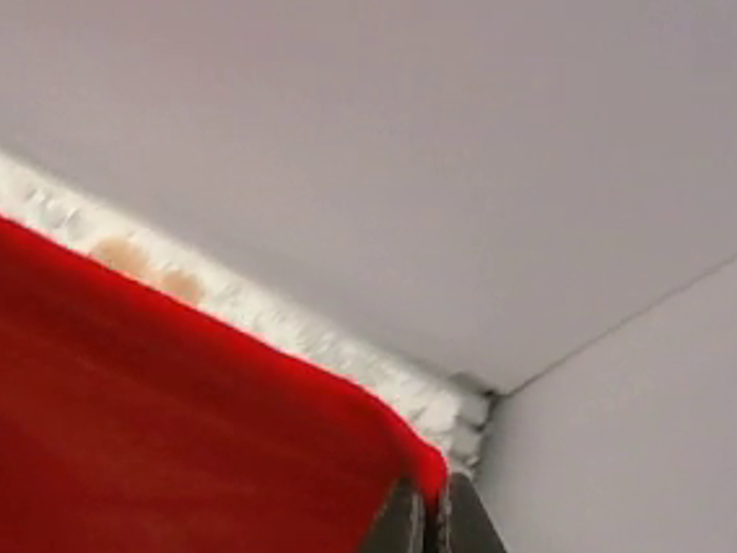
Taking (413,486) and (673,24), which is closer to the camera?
(413,486)

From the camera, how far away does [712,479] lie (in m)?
0.511

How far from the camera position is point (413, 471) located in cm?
14.6

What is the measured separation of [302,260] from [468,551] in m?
0.588

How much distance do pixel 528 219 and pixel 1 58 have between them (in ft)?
1.043

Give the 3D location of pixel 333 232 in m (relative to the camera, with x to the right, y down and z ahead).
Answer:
(-0.021, -0.027, 0.659)

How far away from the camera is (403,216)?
63.0 cm

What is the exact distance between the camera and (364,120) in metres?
0.575

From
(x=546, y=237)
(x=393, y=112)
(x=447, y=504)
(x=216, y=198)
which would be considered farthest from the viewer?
(x=216, y=198)

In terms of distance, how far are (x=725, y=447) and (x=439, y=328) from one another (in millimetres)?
247

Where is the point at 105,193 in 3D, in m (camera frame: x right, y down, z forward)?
(-0.168, -0.052, 0.675)

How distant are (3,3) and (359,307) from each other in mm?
289

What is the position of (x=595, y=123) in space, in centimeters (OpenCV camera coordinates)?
(11.9, -7.9, 53.2)

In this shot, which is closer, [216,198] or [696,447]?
[696,447]

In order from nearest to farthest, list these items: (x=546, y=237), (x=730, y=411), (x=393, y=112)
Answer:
1. (x=730, y=411)
2. (x=393, y=112)
3. (x=546, y=237)

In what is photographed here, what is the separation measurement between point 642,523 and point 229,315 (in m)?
0.299

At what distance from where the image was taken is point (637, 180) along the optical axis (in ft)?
1.825

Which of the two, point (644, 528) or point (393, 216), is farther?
point (393, 216)

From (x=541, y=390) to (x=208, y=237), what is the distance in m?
0.253

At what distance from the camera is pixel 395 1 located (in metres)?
0.507

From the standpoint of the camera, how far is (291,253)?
2.253 ft

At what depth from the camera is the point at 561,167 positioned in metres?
0.564

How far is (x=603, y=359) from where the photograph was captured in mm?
662
